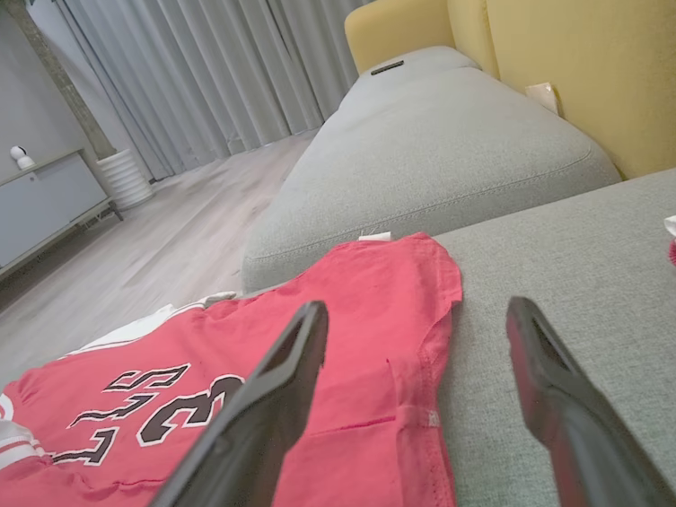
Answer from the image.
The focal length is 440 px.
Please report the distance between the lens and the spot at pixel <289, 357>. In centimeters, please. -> approximately 9.1 cm
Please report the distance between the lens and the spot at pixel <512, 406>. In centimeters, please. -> approximately 19.4 cm
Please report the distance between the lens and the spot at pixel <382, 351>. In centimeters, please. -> approximately 25.0 cm
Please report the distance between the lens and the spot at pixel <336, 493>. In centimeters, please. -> approximately 17.8 cm
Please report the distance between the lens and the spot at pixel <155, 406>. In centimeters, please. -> approximately 30.4 cm
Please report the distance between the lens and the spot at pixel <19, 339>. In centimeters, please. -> approximately 181.2 cm
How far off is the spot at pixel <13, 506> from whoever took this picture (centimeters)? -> approximately 25.4 cm
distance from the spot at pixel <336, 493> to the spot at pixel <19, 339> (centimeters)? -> approximately 202.6 cm
